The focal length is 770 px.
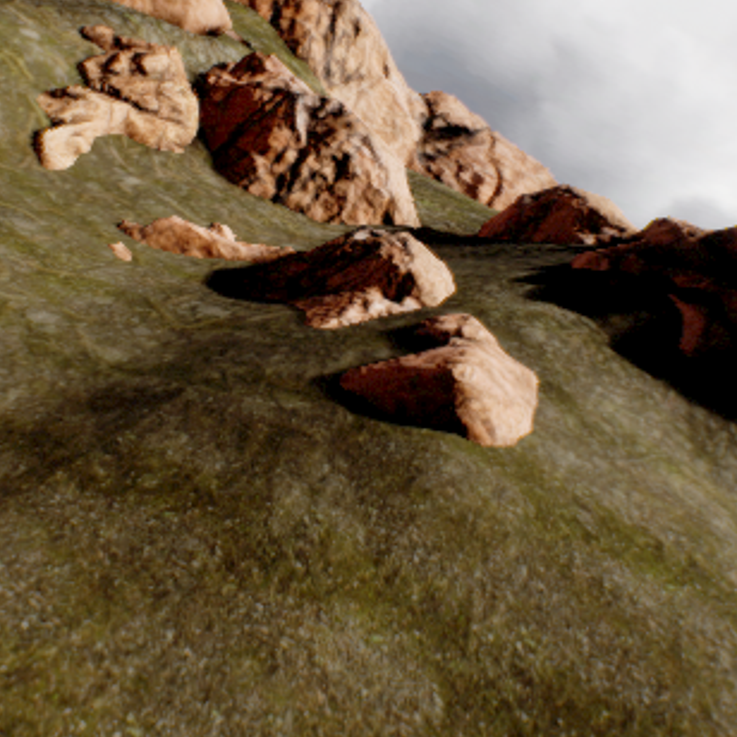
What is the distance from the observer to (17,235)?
744 inches

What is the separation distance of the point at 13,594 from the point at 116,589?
3.57ft

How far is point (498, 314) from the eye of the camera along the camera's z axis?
1837 cm

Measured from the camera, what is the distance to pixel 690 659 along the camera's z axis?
1074cm

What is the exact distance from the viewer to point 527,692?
975cm

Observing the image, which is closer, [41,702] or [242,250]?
[41,702]

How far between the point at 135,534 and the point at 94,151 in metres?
20.6

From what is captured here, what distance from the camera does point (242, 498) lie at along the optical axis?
1082cm

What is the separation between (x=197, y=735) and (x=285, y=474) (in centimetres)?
376

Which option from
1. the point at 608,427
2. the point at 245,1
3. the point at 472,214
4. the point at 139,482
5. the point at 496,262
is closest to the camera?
the point at 139,482

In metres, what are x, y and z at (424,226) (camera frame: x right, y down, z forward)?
(2.77, -7.25, 37.53)

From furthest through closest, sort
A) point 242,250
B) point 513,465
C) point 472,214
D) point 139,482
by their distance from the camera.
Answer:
point 472,214, point 242,250, point 513,465, point 139,482

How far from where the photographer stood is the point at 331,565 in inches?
404

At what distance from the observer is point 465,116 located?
69.0m

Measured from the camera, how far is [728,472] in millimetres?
15881

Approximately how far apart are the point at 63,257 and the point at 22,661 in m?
12.9

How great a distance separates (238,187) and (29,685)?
2638 cm

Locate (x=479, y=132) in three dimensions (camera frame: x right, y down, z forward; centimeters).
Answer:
(1039, -2224, 6921)

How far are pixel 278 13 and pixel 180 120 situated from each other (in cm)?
3467

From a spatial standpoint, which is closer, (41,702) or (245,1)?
(41,702)

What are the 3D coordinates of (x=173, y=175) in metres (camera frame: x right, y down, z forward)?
(-7.76, -7.72, 29.18)

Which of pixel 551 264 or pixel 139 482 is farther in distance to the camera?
pixel 551 264

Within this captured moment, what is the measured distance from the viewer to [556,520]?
1205 cm
